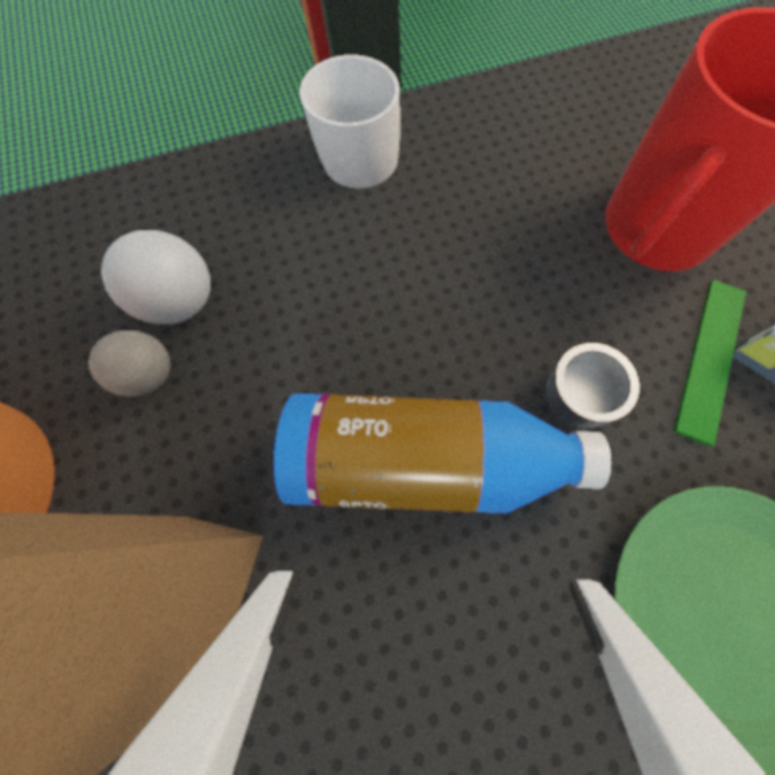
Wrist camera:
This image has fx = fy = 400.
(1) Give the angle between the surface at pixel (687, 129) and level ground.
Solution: 89 degrees
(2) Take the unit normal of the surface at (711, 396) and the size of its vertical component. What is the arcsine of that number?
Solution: 90 degrees
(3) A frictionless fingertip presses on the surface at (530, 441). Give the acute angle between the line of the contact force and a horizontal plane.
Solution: 62 degrees
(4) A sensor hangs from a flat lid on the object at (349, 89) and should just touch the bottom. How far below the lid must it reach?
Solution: 5.2 centimetres
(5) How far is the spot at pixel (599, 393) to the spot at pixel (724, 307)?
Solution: 11.7 centimetres
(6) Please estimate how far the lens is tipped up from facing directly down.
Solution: 19 degrees
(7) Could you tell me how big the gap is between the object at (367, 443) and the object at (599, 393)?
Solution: 0.9 centimetres
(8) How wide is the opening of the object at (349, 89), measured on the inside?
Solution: 6.2 centimetres
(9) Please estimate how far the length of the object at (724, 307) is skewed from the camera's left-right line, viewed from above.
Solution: 65 degrees
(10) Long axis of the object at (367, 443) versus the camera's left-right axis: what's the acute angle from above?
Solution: 4 degrees
